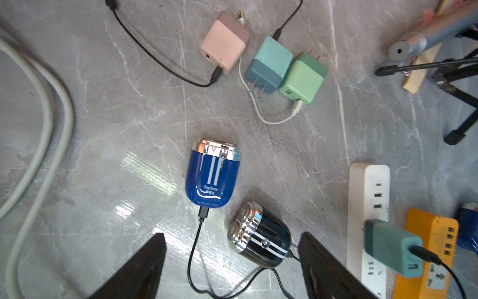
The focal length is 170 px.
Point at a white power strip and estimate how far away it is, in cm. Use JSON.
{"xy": [369, 178], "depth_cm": 21.9}
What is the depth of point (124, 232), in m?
0.193
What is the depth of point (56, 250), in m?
0.181
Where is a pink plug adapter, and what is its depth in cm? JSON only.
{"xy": [226, 39], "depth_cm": 18.2}
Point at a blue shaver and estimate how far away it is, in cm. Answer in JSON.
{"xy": [213, 168], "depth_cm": 17.7}
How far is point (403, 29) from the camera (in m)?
0.255
